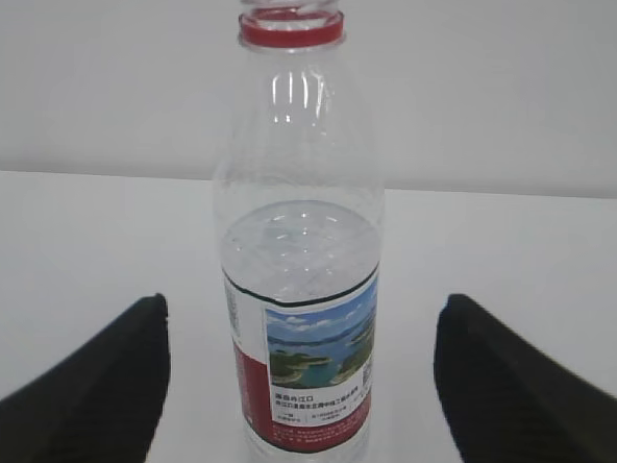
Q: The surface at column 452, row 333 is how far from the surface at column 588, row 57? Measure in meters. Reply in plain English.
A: distance from the surface at column 588, row 57 to the surface at column 452, row 333 is roughly 0.375 m
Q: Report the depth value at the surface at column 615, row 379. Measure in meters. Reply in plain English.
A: In this image, the depth of the surface at column 615, row 379 is roughly 0.302 m.
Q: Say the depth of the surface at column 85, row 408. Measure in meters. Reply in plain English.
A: The distance from the camera to the surface at column 85, row 408 is 0.078 m.
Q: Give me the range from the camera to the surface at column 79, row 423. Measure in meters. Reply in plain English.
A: The surface at column 79, row 423 sits 0.076 m from the camera.
